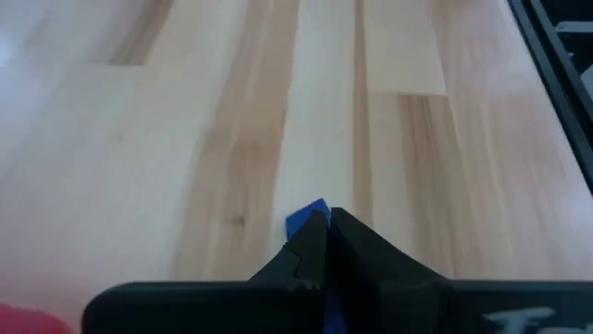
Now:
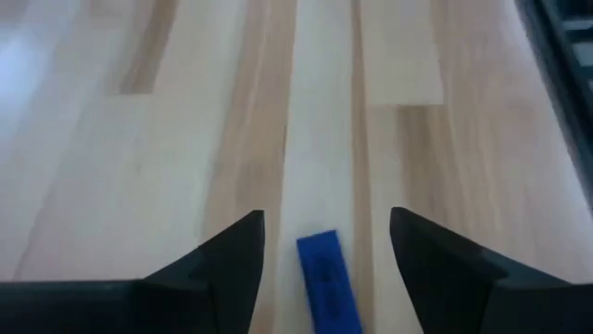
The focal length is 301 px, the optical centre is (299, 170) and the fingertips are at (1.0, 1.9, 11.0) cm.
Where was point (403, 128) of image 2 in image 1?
[405, 113]
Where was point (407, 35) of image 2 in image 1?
[409, 32]
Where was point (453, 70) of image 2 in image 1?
[454, 65]
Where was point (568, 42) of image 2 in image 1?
[559, 42]
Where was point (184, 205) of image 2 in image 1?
[170, 173]
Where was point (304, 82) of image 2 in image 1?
[305, 67]
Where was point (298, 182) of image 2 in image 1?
[296, 156]
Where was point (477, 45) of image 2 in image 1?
[476, 47]
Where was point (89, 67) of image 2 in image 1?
[74, 42]
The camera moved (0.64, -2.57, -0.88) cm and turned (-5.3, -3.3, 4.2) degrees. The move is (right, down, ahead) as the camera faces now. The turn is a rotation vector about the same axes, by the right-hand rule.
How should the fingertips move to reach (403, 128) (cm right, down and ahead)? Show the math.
Match in image 1: (405, 113)
Lens distortion: small
Without the rotation = (405, 113) rotated by (5.3, 3.3, -4.2) degrees = (422, 73)
Shift in y = 73 - 128 = -55 px
Pixels from centre = 73 - 170 = -97 px
Depth = (focal length * move down - pixels from centre * move ahead) / shift = (301 * (-2.57) - (-97) * (-0.88)) / (-55) = (-773.57 - 85.36) / (-55) = -858.93 / (-55) = 15.6 cm
Right of the camera = (x - centre x) * depth / focal length = (403 - 299) * 15.6 / 301 = 5.4 cm
Down from the camera = (y - centre y) * depth / focal length = (128 - 170) * 15.6 / 301 = -2.2 cm
Offset = (right, down, depth) - fingertips = (5.4, -2.2, 15.6) - (1.0, 1.9, 11.0) = (4.4, -4.1, 4.6) cm
Between the fingers? no
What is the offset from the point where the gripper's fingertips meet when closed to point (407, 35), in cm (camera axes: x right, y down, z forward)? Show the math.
Match in image 1: (409, 32)
Lens distortion: small
Without the rotation = (409, 32) rotated by (5.3, 3.3, -4.2) degrees = (423, -16)
Shift in y = -16 - 35 = -51 px
Pixels from centre = -16 - 170 = -186 px
Depth = (focal length * move down - pixels from centre * move ahead) / shift = (301 * (-2.57) - (-186) * (-0.88)) / (-51) = (-773.57 - 163.68) / (-51) = -937.25 / (-51) = 18.4 cm
Right of the camera = (x - centre x) * depth / focal length = (407 - 299) * 18.4 / 301 = 6.6 cm
Down from the camera = (y - centre y) * depth / focal length = (35 - 170) * 18.4 / 301 = -8.3 cm
Offset = (right, down, depth) - fingertips = (6.6, -8.3, 18.4) - (1.0, 1.9, 11.0) = (5.6, -10.2, 7.4) cm
Between the fingers? no
